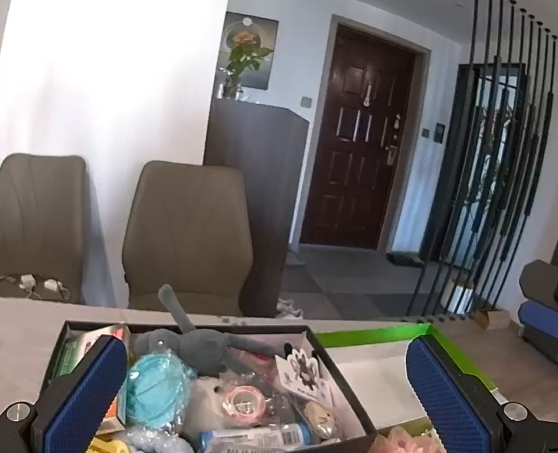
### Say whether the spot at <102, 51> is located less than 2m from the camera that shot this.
Yes.

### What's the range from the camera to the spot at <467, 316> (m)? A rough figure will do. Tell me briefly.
Approximately 2.3m.

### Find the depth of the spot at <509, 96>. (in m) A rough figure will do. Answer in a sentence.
It's 2.2m away.

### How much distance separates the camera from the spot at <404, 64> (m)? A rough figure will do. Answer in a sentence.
The depth is 3.0m.

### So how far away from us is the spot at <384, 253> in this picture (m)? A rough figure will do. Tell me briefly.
Depth: 3.4m.

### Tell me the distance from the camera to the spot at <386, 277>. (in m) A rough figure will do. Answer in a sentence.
It's about 2.9m away.

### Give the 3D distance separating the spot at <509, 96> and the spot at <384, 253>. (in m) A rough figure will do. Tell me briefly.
1.9m

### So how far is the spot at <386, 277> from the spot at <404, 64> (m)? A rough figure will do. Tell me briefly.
Estimated: 2.0m.

